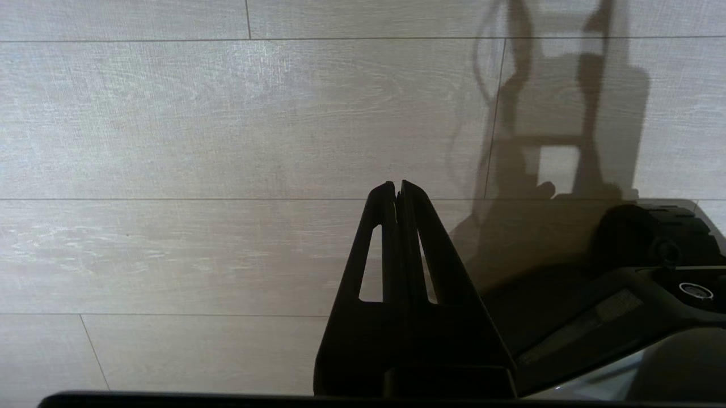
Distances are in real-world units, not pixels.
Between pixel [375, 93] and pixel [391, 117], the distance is 1.3 inches.
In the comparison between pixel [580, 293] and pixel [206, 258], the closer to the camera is pixel [580, 293].
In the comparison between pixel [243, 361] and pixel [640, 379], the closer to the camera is pixel [640, 379].
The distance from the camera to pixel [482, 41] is 16.3 inches.
